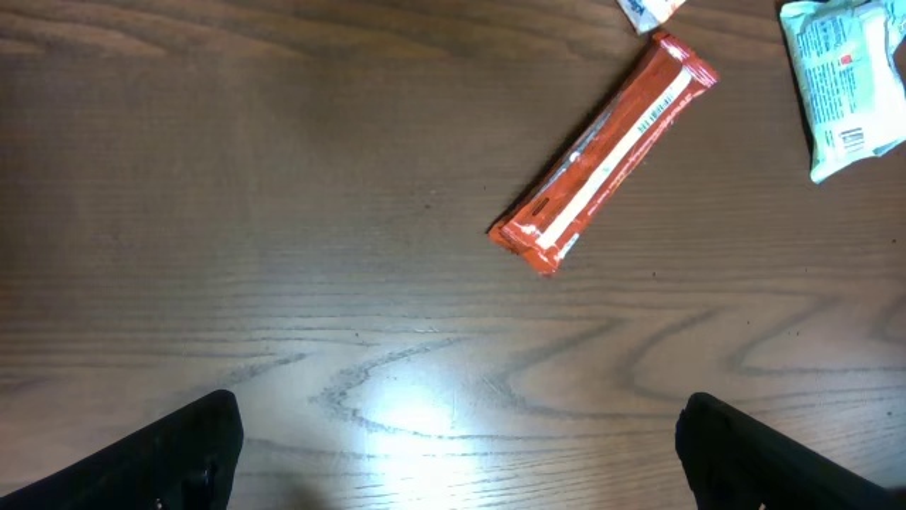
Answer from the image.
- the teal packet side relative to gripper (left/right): right
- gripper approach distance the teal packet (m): 0.298
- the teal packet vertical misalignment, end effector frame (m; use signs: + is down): -0.072
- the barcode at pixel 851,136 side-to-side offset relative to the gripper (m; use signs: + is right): 0.299
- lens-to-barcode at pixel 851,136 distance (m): 0.344
